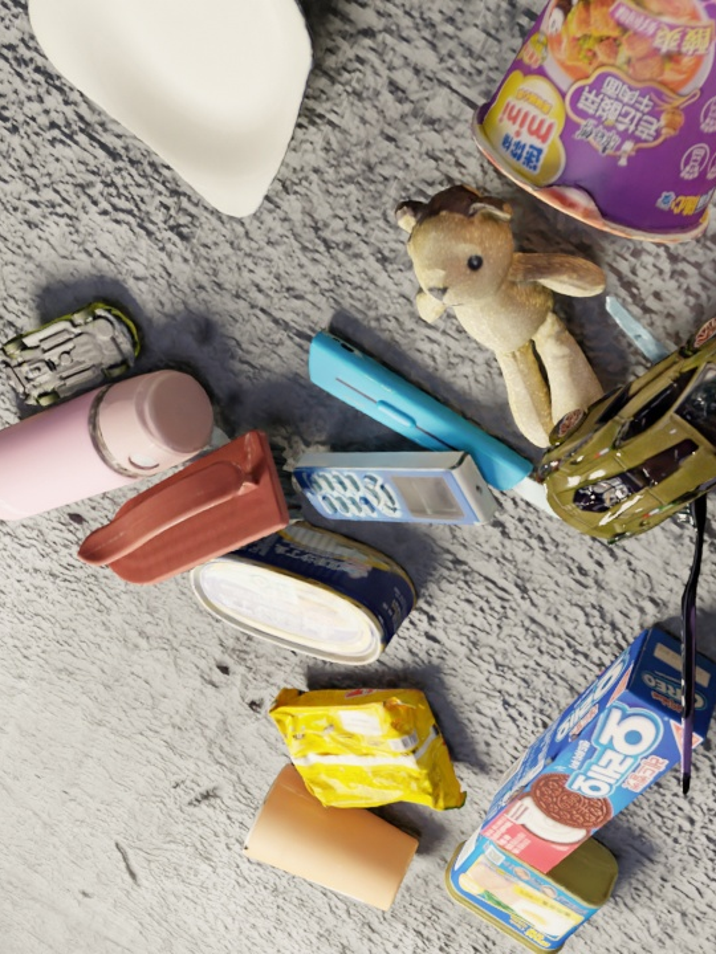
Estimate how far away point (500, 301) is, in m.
0.573
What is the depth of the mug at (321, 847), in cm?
95.6
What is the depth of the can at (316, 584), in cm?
80.9
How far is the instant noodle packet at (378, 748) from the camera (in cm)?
88.4
